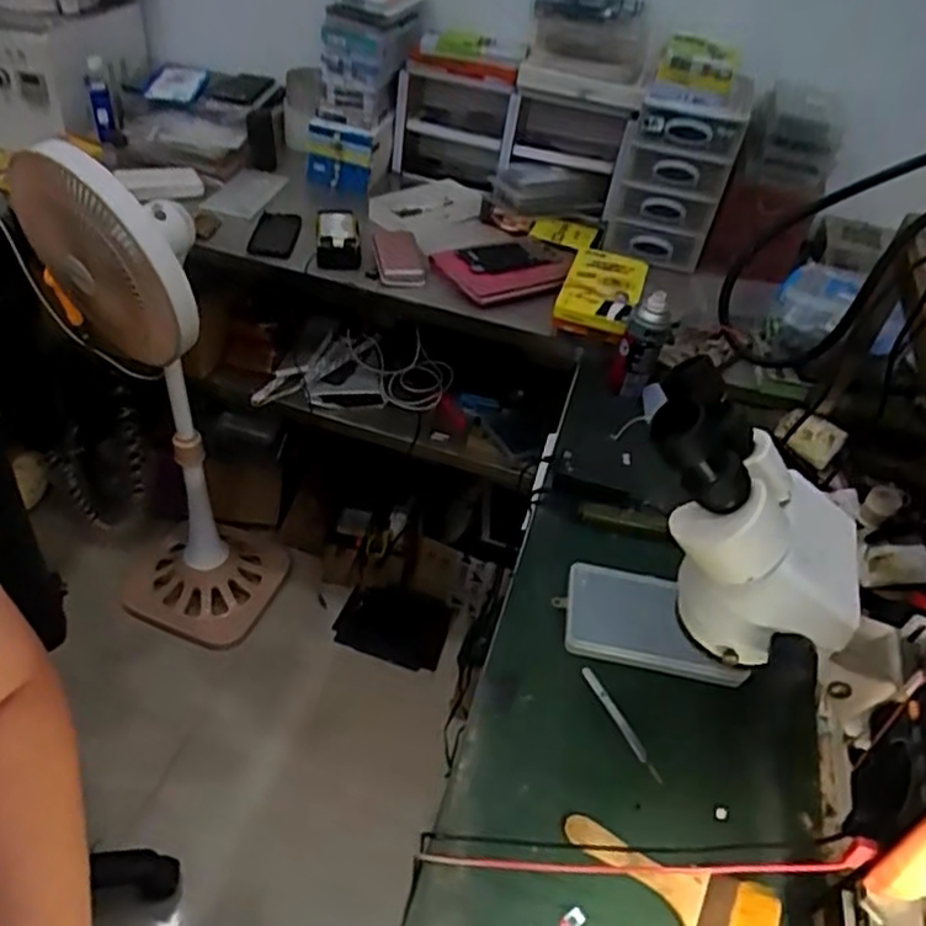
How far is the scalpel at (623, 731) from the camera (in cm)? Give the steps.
Endpoints: (582, 666), (661, 783)
Real span: about 13.0 cm
Apparent span = sqrt((661 - 582)^2 + (783 - 666)^2) = 141 px
Focal length: about 770 px
Depth = focal length * real span / apparent span = 770 * 13.0 / 141 = 71.0 cm
